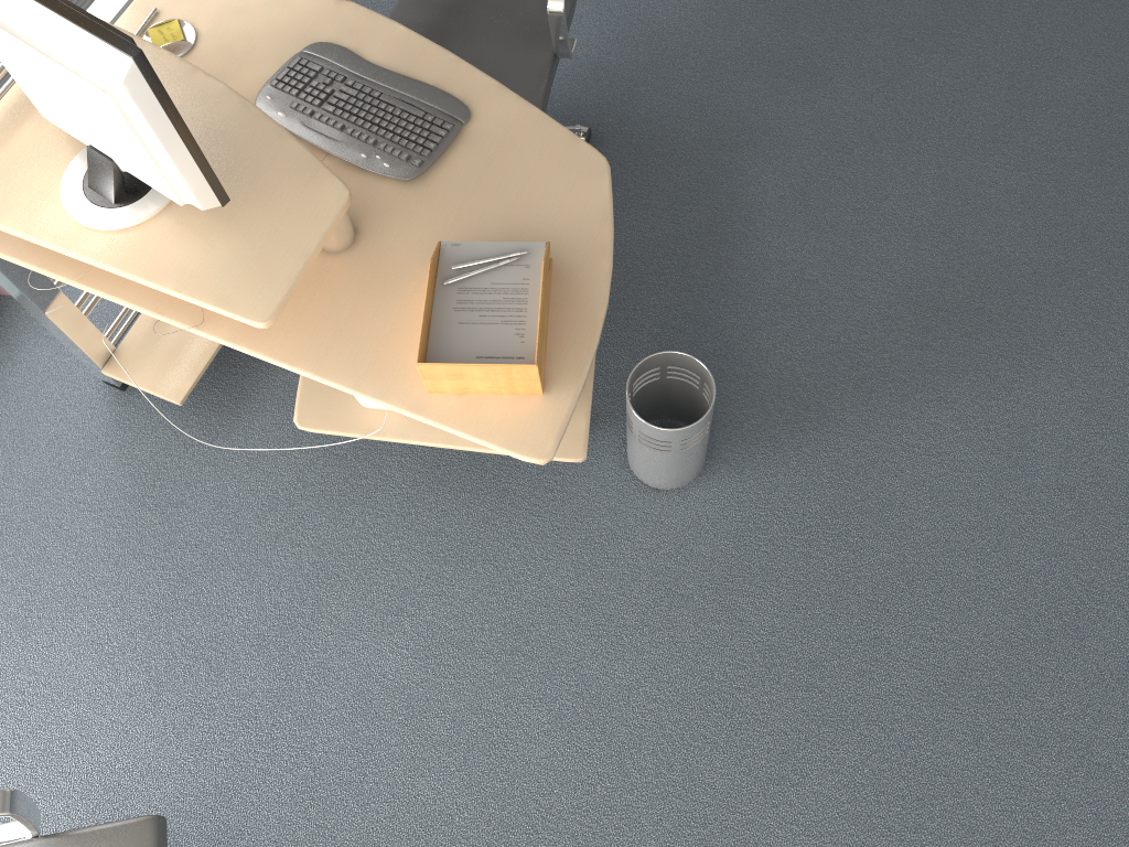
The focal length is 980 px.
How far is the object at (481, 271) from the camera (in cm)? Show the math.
Endpoints: (444, 284), (521, 256)
Actual size ≈ 16.1 cm
Size in the image = sqrt((521 - 444)^2 + (284 - 256)^2) = 82 px
Depth = focal length * actual size / size in the image = 980 * 16.1 / 82 = 192.4 cm
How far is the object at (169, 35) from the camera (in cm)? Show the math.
Endpoints: (149, 27), (192, 48)
Actual size ≈ 11.5 cm
Size in the image = sqrt((192 - 149)^2 + (48 - 27)^2) = 48 px
Depth = focal length * actual size / size in the image = 980 * 11.5 / 48 = 234.8 cm
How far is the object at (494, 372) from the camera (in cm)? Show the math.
Endpoints: (438, 245), (437, 392)
Actual size ≈ 28.9 cm
Size in the image = sqrt((438 - 437)^2 + (392 - 245)^2) = 147 px
Depth = focal length * actual size / size in the image = 980 * 28.9 / 147 = 192.7 cm
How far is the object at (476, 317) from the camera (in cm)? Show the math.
Endpoints: (484, 242), (484, 393)
Actual size ≈ 29.0 cm
Size in the image = 393 - 242 = 151 px
Depth = focal length * actual size / size in the image = 980 * 29.0 / 151 = 188.2 cm
